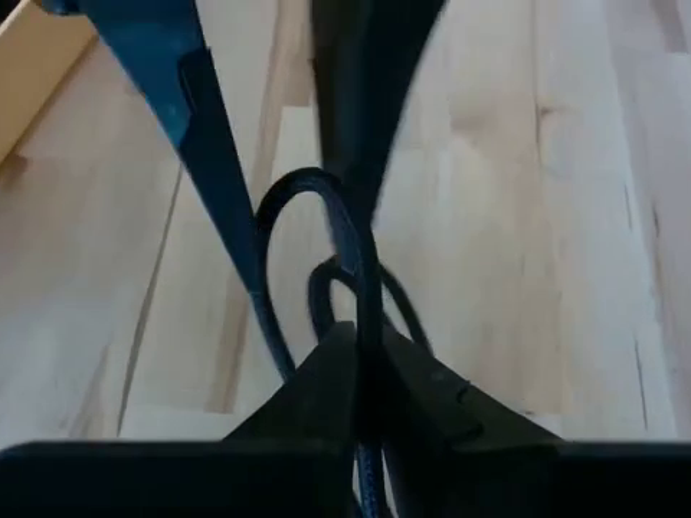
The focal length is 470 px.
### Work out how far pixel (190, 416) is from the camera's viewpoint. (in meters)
Roughly 0.183 m from the viewpoint.

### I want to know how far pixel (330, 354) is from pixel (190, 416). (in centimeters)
About 12.2 cm, straight-line.

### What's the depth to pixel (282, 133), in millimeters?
Around 237 mm.

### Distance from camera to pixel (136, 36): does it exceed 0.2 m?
No.

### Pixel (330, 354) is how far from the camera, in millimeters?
It's about 87 mm away.

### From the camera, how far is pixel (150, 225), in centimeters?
Roughly 21.4 cm from the viewpoint.

